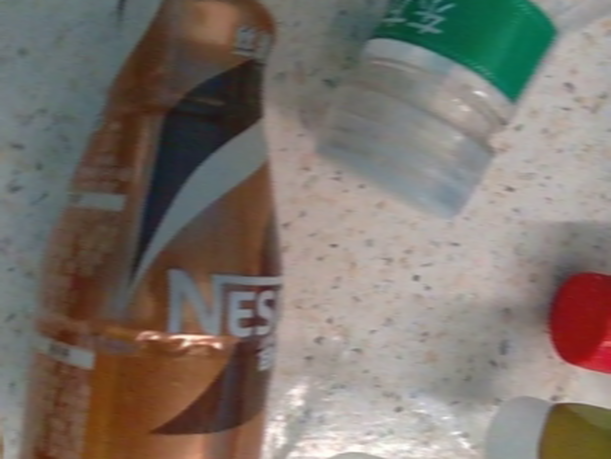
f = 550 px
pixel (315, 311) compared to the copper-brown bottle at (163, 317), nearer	The copper-brown bottle at (163, 317)
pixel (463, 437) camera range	19.2 centimeters
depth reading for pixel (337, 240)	16.9 centimeters
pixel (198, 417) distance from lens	10.7 centimeters
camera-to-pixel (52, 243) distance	11.6 centimeters
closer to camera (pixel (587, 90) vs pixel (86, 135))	Pixel (86, 135)
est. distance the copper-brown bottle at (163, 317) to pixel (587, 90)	15.0 centimeters
